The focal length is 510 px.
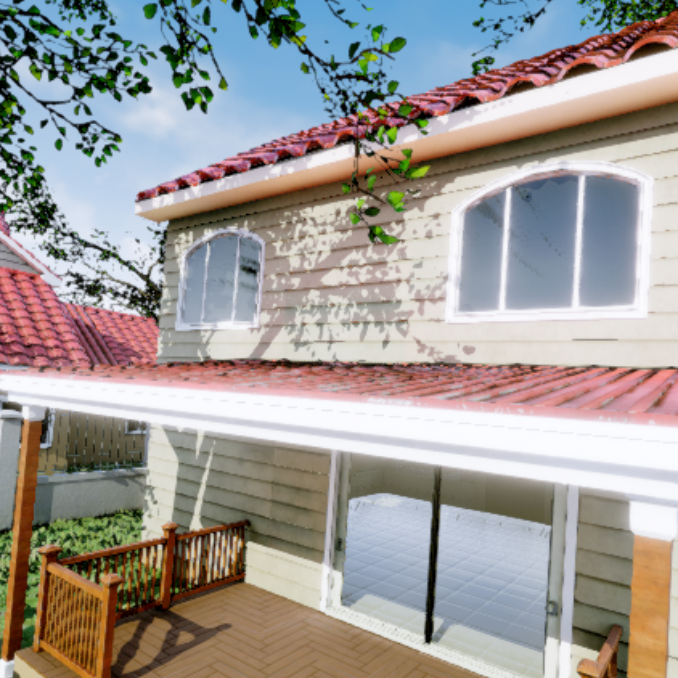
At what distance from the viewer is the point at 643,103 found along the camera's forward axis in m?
4.96

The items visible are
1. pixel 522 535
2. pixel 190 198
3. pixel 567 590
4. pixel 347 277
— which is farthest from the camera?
pixel 522 535

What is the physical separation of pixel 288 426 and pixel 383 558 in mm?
6667

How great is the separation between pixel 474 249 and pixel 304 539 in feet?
14.0

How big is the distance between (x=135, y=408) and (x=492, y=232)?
13.6 feet

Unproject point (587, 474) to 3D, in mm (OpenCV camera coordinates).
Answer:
(1027, 565, 2089)

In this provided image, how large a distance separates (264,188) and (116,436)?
48.4ft

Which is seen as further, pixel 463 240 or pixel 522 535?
pixel 522 535

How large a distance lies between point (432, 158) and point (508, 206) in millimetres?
1190

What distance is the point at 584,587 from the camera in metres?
4.72

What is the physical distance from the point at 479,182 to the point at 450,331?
1.71m

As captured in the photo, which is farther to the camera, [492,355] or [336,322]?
[336,322]

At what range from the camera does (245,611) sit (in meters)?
6.25

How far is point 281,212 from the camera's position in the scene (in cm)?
774

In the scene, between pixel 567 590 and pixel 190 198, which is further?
pixel 190 198

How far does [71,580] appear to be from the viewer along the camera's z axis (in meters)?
4.77

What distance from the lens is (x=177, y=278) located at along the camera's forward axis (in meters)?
9.05

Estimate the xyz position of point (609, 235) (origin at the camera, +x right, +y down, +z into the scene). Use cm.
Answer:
(265, -100, 510)

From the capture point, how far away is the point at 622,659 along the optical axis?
4.45m

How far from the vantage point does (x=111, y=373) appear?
471 centimetres

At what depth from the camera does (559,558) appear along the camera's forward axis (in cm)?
488

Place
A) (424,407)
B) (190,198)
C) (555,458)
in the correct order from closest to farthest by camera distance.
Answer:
(555,458), (424,407), (190,198)

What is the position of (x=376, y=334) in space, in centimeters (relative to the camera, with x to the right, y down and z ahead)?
(48, -3, 647)
